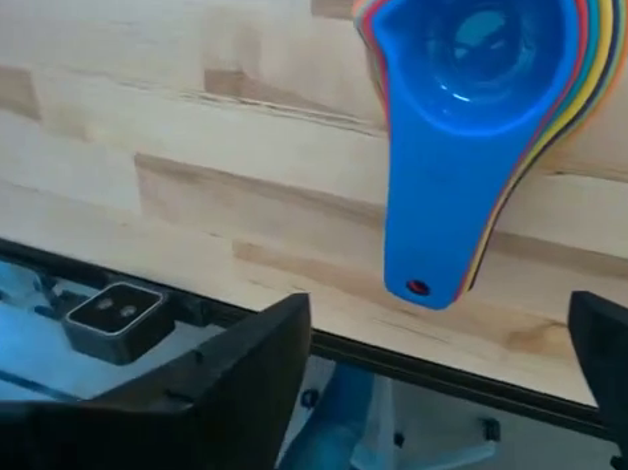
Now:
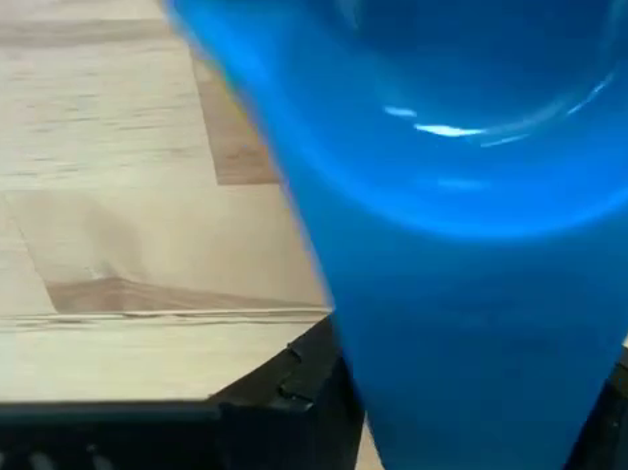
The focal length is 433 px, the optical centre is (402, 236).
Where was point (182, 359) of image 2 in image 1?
[264, 141]
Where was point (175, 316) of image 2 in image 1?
[267, 107]
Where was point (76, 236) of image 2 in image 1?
[227, 39]
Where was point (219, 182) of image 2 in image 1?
[312, 12]
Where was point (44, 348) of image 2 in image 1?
[191, 115]
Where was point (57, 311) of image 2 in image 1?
[205, 90]
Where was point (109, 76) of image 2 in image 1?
out of view
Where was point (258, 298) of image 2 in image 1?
[317, 103]
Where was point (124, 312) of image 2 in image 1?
[240, 98]
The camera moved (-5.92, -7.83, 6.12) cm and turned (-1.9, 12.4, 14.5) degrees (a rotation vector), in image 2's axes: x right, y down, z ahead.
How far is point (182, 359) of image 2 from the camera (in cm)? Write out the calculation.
Match in image 1: (264, 141)
Lens distortion: small
With the camera's turn undone = (264, 141) rotated by (1.9, -12.4, -14.5) degrees = (126, 170)
Disparity in y = 170 - 359 = -189 px
Pixels from centre = 170 - 236 = -66 px
Depth = (focal length * move down - pixels from centre * move ahead) / disparity = (433 * (-7.83) - (-66) * 6.12) / (-189) = (-3390.39 - (-403.92)) / (-189) = -2986.47 / (-189) = 15.8 cm
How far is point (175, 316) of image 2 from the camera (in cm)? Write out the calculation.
Match in image 1: (267, 107)
Lens distortion: small
With the camera's turn undone = (267, 107) rotated by (1.9, -12.4, -14.5) degrees = (119, 132)
Disparity in y = 132 - 316 = -184 px
Pixels from centre = 132 - 236 = -104 px
Depth = (focal length * move down - pixels from centre * move ahead) / disparity = (433 * (-7.83) - (-104) * 6.12) / (-184) = (-3390.39 - (-636.48)) / (-184) = -2753.91 / (-184) = 15.0 cm
